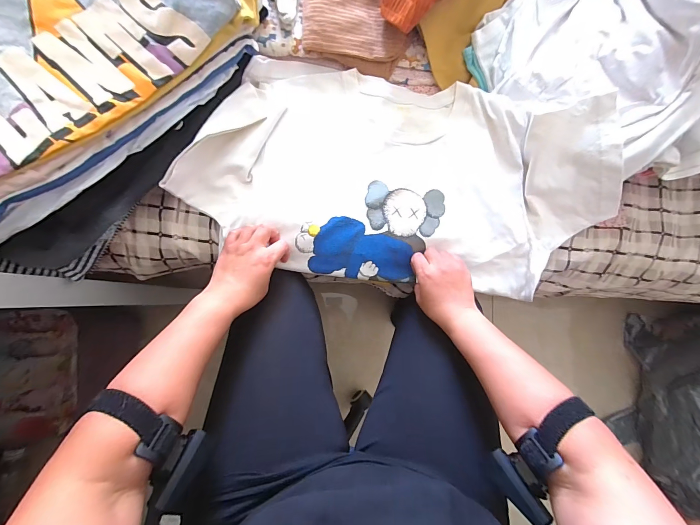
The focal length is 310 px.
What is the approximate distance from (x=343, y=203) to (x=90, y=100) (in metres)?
0.310

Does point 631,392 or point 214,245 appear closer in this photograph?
point 214,245

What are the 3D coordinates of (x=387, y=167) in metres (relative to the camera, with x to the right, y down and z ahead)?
(0.055, -0.140, 0.465)

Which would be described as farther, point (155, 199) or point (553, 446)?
point (155, 199)

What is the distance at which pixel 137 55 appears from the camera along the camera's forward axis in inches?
13.90

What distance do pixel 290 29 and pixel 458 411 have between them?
57.4 cm

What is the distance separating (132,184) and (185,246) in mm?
104

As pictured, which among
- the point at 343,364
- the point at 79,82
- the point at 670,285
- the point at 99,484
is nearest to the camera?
the point at 99,484

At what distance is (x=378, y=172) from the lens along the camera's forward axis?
46.3 cm

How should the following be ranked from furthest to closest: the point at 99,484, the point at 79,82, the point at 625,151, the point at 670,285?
the point at 670,285 → the point at 625,151 → the point at 79,82 → the point at 99,484

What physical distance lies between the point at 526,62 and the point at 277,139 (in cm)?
37.1

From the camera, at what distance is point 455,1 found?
453 millimetres

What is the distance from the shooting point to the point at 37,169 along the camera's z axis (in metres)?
0.315

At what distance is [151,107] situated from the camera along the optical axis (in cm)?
36.6

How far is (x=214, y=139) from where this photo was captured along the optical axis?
16.51 inches

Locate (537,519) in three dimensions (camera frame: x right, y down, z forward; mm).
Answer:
(178, 245, 299)

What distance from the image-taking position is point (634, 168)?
421 mm

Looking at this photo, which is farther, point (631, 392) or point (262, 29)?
point (631, 392)

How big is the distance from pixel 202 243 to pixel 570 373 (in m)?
1.273

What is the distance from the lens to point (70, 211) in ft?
1.146

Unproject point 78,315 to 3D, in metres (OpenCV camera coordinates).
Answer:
(-0.555, 0.107, 0.640)

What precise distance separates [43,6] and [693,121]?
29.96 inches

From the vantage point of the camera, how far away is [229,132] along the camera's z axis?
1.402 ft
